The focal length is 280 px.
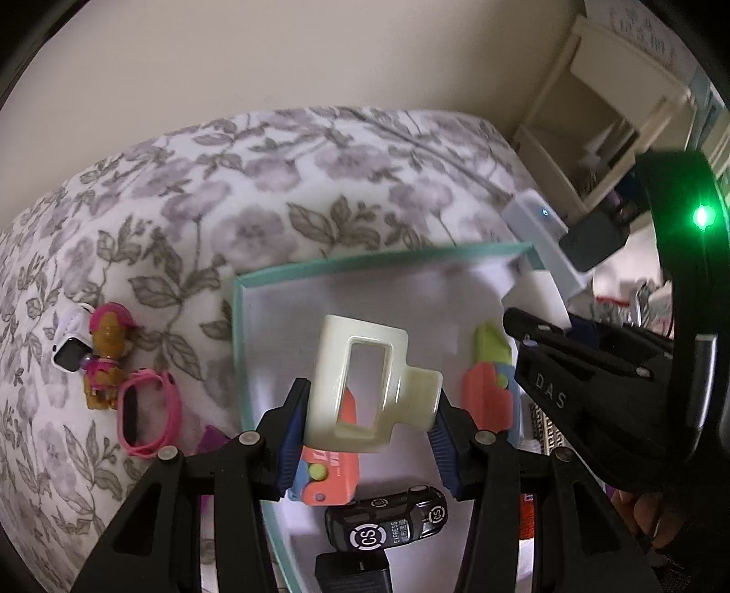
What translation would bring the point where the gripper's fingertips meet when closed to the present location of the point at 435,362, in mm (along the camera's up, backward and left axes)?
(2, -49, -47)

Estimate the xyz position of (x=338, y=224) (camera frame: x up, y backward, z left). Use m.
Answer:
(0.071, -0.215, 0.020)

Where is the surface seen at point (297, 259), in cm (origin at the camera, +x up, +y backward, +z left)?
(3.9, -19.9, 4.8)

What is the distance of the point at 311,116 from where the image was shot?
0.272 meters

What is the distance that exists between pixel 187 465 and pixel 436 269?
191 millimetres

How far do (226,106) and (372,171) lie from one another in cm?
22.3

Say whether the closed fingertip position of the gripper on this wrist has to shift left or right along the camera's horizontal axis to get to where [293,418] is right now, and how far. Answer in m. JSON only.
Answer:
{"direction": "left", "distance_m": 0.023}

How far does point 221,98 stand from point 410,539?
46.0 centimetres

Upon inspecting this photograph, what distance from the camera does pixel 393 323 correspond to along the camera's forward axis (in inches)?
7.32

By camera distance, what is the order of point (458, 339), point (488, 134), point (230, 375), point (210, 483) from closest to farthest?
1. point (210, 483)
2. point (230, 375)
3. point (458, 339)
4. point (488, 134)

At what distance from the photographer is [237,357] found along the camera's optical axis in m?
0.141

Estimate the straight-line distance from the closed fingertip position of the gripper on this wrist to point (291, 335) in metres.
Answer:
0.068

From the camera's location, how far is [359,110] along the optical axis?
0.289m

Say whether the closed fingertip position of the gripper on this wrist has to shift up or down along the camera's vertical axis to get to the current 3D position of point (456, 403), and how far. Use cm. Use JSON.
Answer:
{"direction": "down", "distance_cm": 2.4}

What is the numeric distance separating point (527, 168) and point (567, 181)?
0.098m

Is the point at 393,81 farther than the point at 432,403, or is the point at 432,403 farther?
the point at 393,81

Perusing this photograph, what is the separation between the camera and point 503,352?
17.2cm

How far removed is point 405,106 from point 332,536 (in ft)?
1.552

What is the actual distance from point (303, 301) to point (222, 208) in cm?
11.8

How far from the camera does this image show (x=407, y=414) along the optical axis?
0.096m

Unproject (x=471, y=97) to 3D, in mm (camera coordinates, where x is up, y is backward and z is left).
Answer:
(336, -317, -166)

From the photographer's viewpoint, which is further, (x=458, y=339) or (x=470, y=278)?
(x=470, y=278)

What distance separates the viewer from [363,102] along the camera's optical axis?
0.304 meters

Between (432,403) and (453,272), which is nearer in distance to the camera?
(432,403)

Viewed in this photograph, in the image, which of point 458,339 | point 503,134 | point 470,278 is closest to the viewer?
point 458,339

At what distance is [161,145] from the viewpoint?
234mm

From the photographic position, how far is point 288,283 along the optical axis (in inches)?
6.90
